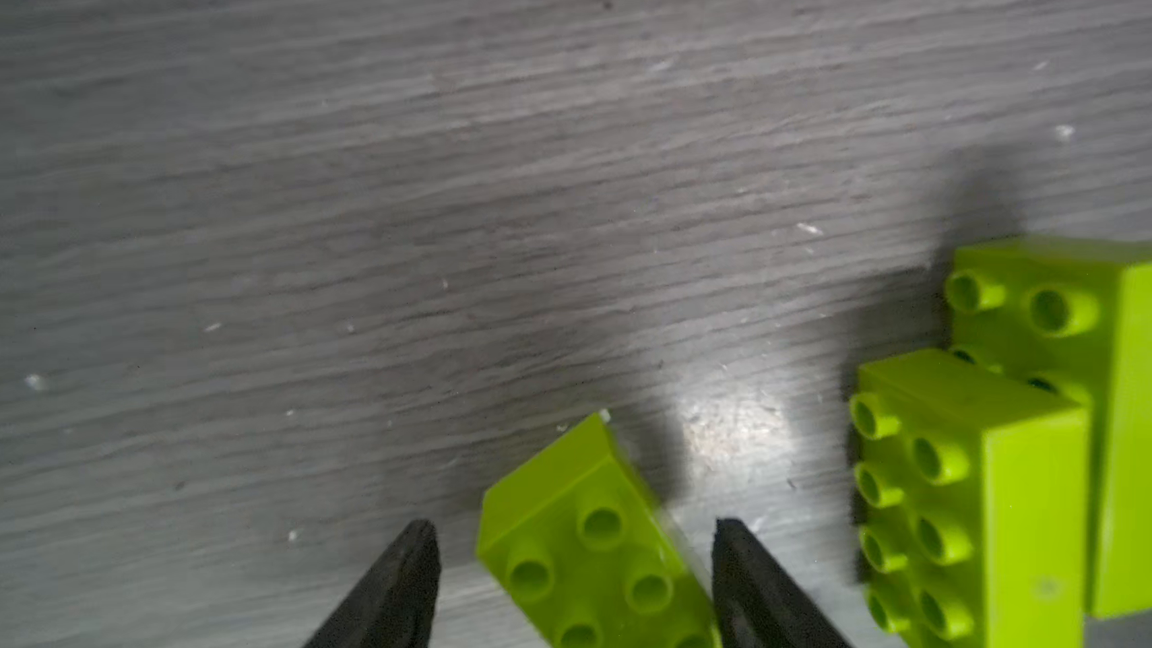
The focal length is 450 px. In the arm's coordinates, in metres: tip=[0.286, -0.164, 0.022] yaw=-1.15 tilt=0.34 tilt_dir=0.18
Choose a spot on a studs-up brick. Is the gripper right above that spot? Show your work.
Studs-up brick: pixel (596, 577)
Where the gripper would land: (565, 552)
Offset right in the picture ≈ 0.004 m
Offset up in the picture ≈ 0.005 m (measured in the arm's xy plane; from this camera angle, the point appears below the landing spot)
Picture right, in the arm's axes = (cos(yaw), sin(yaw)) = (cos(-1.15), sin(-1.15)) = (0.408, -0.913)
Picture up, in the arm's axes = (-sin(yaw), cos(yaw)) = (0.913, 0.408)
Move = offset right * picture right + offset up * picture up = 0.004 * (0.408, -0.913) + 0.005 * (0.913, 0.408) = (0.006, -0.002) m
Goal = tip + move = (0.286, -0.164) + (0.006, -0.002) = (0.292, -0.166) m
Distance to move = sqrt(0.006^2 + (-0.002)^2) = 0.006 m
Lined up (within 0.02 m)? 0.006 < 0.02, so yes
